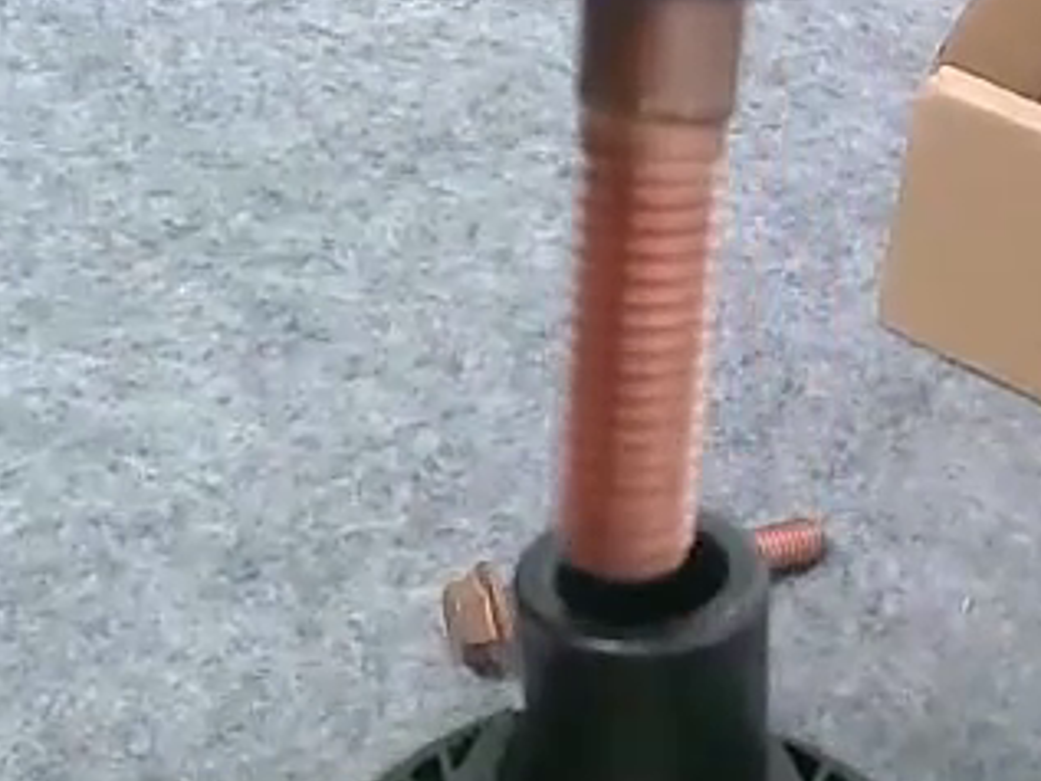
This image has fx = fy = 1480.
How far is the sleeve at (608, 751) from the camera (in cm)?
12.1
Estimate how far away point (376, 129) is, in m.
0.36
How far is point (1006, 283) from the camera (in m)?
0.31
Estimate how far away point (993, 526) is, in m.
0.30
